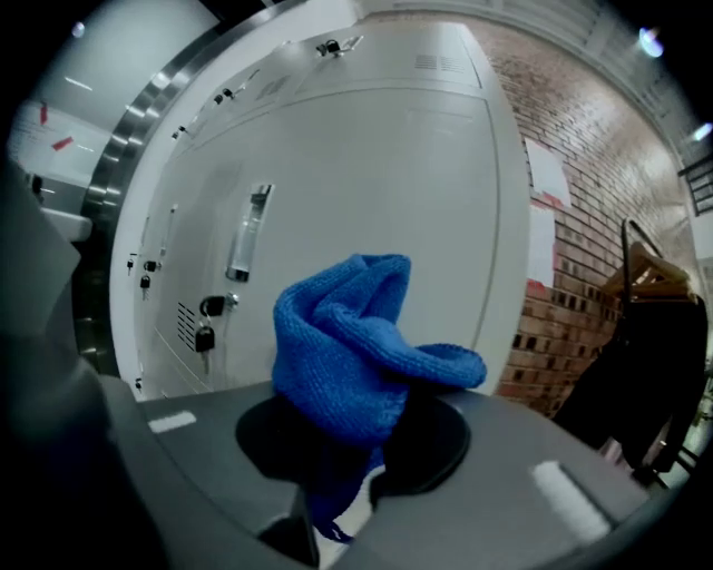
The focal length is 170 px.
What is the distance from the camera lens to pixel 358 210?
0.124 m

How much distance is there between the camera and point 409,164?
115 mm

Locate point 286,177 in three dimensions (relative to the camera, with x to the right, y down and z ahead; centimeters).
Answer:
(-7.1, -10.8, 14.5)

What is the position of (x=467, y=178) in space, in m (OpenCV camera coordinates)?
(0.084, -0.082, 0.103)

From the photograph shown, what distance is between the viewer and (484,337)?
0.096 m

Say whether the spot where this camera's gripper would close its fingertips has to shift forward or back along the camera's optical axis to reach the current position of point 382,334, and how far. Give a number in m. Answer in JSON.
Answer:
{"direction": "back", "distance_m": 0.037}

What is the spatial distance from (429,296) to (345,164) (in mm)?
130

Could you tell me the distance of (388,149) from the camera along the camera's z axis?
12.0 centimetres

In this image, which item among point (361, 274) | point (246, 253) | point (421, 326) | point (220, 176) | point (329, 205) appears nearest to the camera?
point (361, 274)

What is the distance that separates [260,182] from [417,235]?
17.5cm

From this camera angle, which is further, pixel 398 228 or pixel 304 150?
pixel 304 150

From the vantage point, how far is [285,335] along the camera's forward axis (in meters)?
0.065

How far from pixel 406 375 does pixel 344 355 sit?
2.7cm

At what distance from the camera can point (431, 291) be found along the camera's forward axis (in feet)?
0.352

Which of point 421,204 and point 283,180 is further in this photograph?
point 283,180

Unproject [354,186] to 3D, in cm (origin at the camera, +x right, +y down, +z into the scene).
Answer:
(-0.2, -8.0, 12.6)

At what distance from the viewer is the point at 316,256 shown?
0.130 meters

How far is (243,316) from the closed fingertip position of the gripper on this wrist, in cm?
11.8

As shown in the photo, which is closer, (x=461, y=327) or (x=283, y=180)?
(x=461, y=327)

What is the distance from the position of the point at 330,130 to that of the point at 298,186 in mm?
72

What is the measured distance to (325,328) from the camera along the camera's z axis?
69mm

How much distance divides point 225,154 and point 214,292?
0.221 meters

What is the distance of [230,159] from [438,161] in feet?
0.907

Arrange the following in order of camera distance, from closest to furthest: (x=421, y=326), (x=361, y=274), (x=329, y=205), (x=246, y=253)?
(x=361, y=274)
(x=421, y=326)
(x=329, y=205)
(x=246, y=253)

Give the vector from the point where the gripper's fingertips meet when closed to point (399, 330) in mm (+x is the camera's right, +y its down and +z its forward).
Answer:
(35, -22, 5)

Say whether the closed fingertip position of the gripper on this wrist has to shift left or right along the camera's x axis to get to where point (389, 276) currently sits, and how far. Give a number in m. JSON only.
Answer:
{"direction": "right", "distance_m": 0.023}

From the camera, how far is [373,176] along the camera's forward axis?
12.2cm
